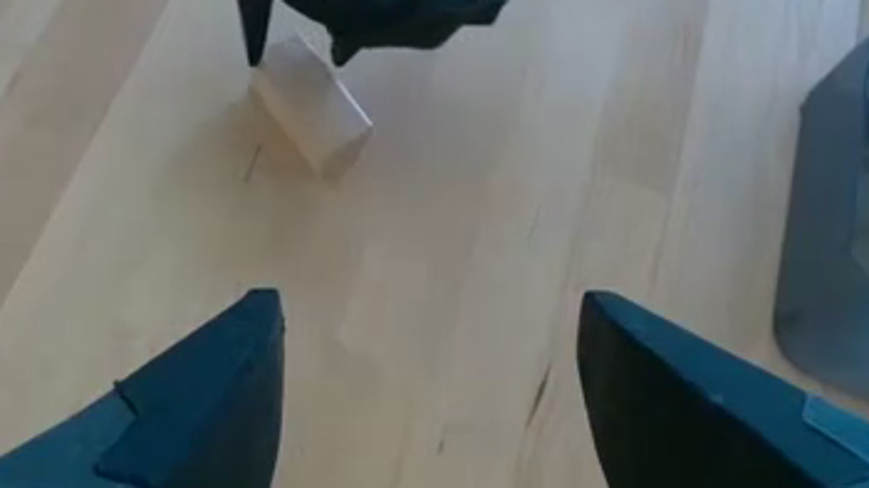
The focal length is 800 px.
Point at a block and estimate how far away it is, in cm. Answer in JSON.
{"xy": [308, 117], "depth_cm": 38.5}
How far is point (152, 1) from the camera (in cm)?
41.6
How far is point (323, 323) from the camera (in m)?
0.367
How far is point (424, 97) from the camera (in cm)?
42.0
